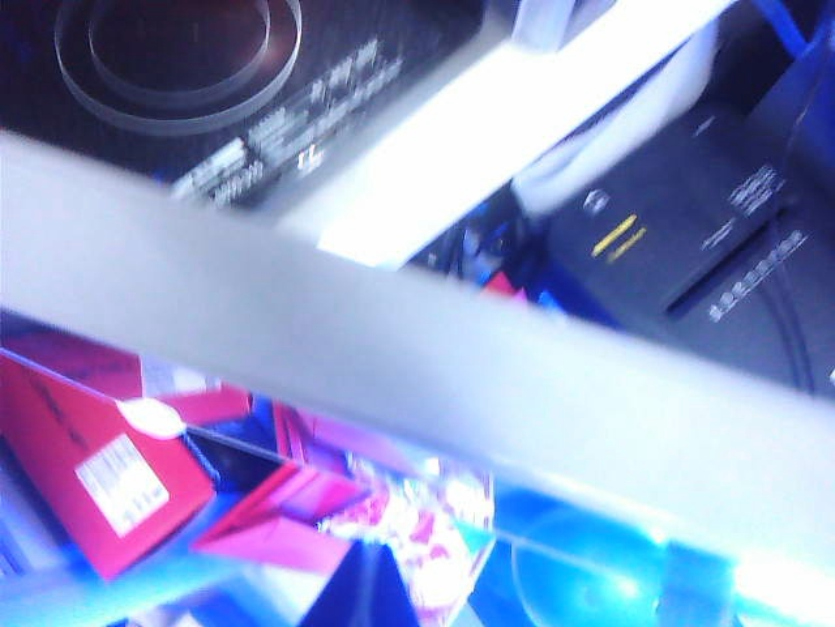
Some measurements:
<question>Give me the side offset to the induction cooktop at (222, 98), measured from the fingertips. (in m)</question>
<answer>The side-to-side move that centers the gripper on the induction cooktop at (222, 98) is 0.123m left.</answer>
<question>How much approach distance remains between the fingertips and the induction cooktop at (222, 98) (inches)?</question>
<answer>The axial distance from the jaws to the induction cooktop at (222, 98) is 12.8in.</answer>
